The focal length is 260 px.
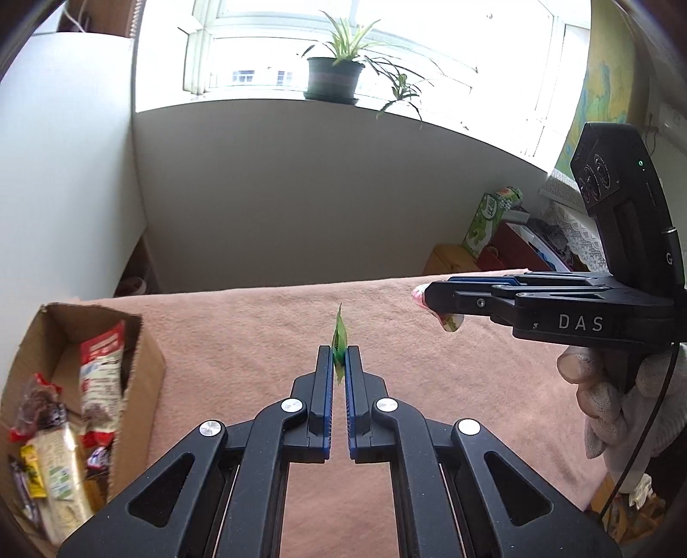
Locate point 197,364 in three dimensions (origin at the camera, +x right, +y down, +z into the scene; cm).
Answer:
(-13.1, 7.3, 21.4)

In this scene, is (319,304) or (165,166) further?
(165,166)

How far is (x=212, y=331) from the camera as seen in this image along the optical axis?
9.53 inches

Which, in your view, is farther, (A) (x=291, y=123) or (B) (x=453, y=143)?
(B) (x=453, y=143)

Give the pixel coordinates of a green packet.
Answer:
[339, 339]

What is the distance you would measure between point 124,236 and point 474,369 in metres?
0.688

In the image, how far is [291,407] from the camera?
0.078 metres

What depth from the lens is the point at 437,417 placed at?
214mm

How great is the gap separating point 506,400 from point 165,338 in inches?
14.56

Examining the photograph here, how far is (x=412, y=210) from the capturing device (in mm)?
788

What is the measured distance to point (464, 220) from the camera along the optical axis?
2.888 feet

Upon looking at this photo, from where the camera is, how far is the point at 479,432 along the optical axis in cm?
6.1

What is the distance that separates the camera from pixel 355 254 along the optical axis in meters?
0.852

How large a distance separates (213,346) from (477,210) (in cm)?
95.6

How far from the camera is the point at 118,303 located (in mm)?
235

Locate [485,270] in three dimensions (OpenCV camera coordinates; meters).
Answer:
(0.528, -0.058, 0.852)

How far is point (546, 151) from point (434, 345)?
7.219 feet

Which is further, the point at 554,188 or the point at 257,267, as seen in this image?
the point at 554,188

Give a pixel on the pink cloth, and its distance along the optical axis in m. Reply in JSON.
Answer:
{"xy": [258, 335], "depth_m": 0.252}

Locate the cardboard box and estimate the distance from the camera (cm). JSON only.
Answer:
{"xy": [146, 365], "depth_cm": 15.8}
